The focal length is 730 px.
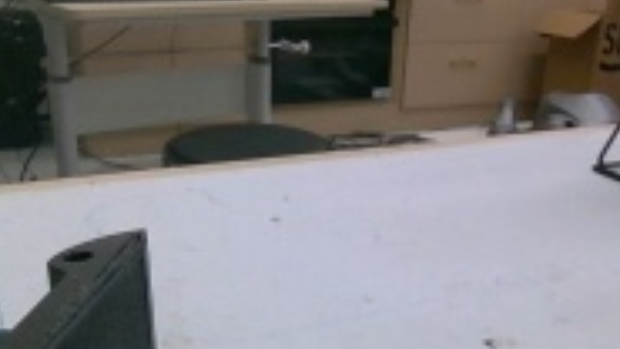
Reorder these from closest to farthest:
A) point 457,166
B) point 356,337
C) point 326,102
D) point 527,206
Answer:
1. point 356,337
2. point 527,206
3. point 457,166
4. point 326,102

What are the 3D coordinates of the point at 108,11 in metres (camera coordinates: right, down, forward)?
(-0.381, -0.305, 1.425)

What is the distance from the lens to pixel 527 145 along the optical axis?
1.840ft

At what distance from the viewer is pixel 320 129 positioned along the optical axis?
301.8cm

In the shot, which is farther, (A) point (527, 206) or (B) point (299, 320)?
(A) point (527, 206)

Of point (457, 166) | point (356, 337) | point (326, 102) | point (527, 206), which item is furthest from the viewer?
point (326, 102)

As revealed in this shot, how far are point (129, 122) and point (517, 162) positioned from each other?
162.3 centimetres

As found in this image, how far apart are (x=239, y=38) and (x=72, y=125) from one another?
710 millimetres

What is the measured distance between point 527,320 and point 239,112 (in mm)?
1990

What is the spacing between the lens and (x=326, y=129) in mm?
3032

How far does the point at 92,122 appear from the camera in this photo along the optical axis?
6.300 feet

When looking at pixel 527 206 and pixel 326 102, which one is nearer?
pixel 527 206

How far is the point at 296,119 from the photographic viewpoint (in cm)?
297.3

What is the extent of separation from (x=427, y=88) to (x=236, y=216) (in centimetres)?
284.9

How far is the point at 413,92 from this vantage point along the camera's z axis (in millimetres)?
3148

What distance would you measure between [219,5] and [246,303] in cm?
133.7

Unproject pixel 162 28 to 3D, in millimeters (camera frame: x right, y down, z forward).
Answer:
(-468, -459, 2384)

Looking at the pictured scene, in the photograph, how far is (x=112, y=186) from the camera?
1.456ft

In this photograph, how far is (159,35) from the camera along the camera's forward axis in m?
2.396

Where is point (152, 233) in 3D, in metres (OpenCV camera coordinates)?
(-0.081, 0.031, 0.377)

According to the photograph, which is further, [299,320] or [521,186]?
[521,186]

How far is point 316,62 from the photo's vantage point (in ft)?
9.714

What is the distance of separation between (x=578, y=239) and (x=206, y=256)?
196 millimetres
